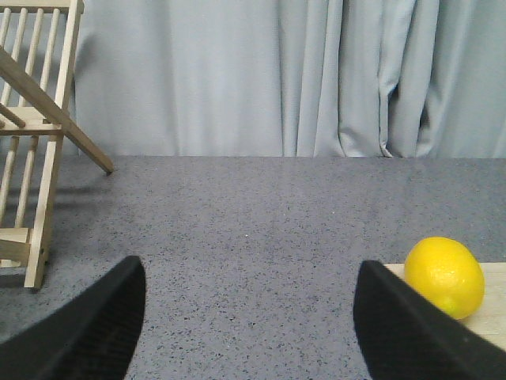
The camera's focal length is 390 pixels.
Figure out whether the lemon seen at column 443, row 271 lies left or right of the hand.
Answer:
Right
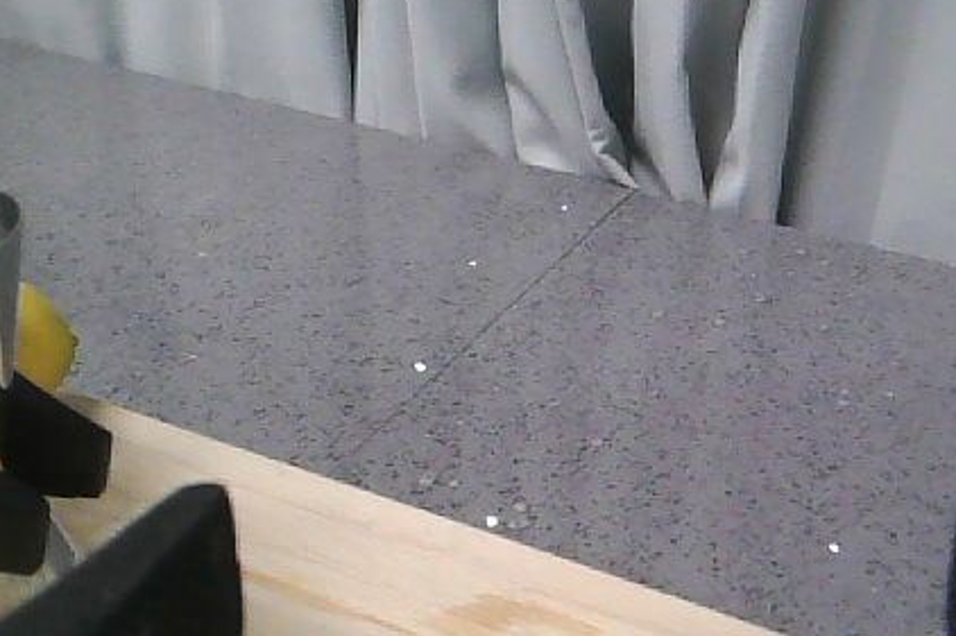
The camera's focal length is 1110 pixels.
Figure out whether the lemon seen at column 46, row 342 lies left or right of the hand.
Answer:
Left
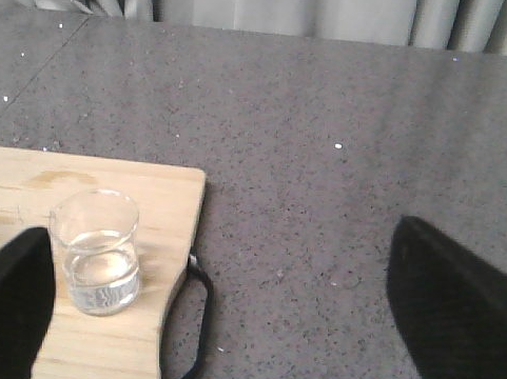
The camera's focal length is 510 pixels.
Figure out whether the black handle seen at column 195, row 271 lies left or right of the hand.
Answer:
Left
